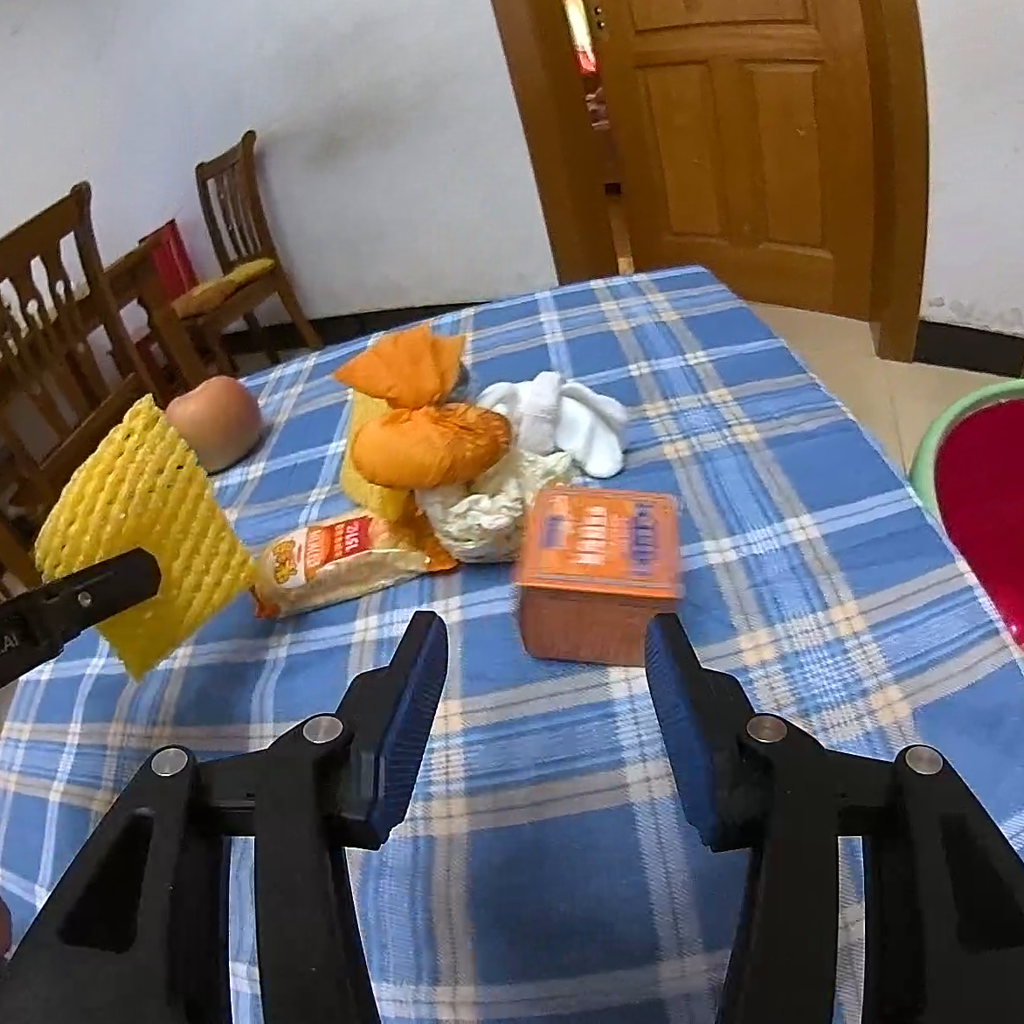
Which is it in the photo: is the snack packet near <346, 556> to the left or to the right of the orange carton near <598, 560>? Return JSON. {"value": "left"}
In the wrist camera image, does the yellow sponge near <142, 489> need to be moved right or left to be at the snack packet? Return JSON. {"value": "right"}
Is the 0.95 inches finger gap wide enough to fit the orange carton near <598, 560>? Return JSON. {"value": false}
